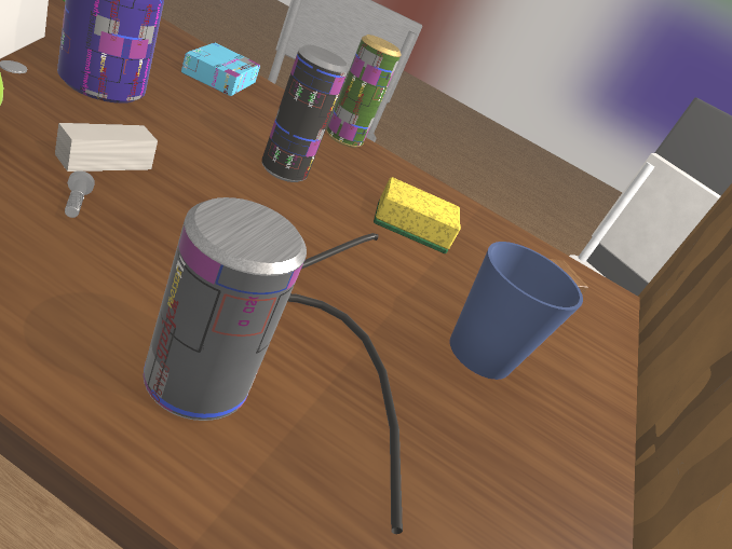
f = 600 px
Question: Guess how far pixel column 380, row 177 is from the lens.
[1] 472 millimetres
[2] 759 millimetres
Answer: 2

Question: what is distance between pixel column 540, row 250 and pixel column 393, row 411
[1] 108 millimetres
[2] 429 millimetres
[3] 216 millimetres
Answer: 2

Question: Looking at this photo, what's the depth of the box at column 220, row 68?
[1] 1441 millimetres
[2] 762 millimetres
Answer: 2

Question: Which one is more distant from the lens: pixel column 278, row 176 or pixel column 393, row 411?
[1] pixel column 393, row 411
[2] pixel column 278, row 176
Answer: 2

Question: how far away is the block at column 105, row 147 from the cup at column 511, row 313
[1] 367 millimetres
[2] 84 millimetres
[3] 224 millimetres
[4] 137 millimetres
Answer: 1

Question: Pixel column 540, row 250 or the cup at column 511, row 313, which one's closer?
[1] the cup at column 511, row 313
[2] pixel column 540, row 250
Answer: 1

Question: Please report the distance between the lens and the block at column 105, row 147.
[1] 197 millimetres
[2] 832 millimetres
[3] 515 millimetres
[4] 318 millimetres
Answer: 3

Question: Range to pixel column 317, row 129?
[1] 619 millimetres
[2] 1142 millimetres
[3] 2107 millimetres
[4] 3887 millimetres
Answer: 1

